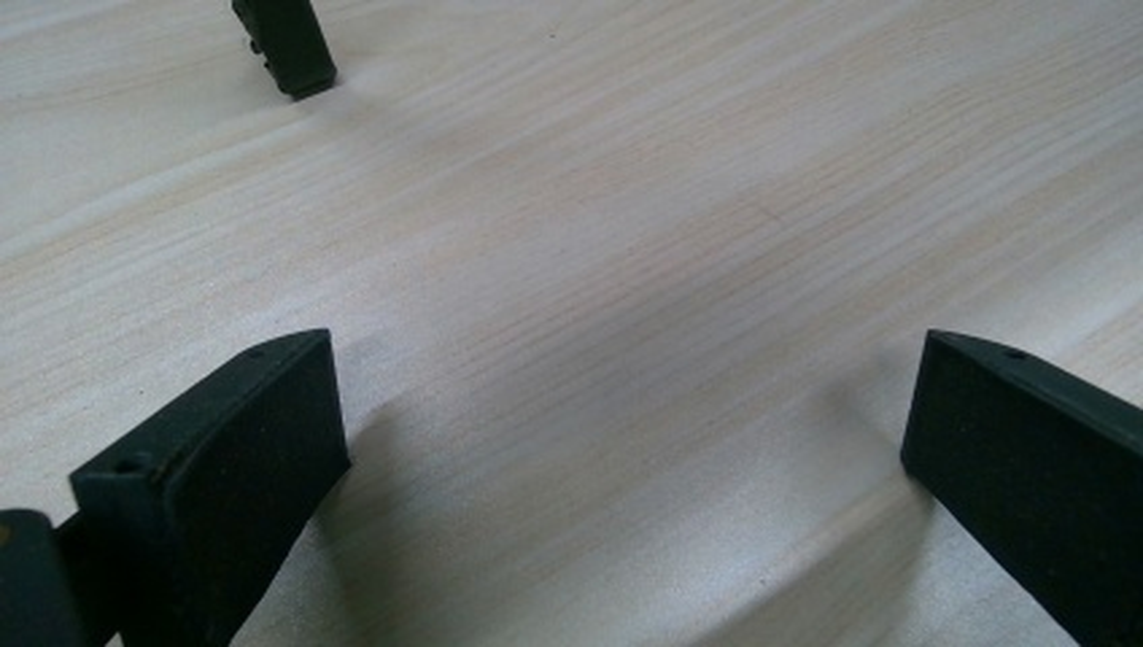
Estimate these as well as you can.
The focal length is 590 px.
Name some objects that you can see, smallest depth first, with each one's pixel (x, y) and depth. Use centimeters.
- black plastic part: [181, 527], 6.1 cm
- black plastic part: [1039, 462], 6.8 cm
- black plastic part: [292, 41], 12.2 cm

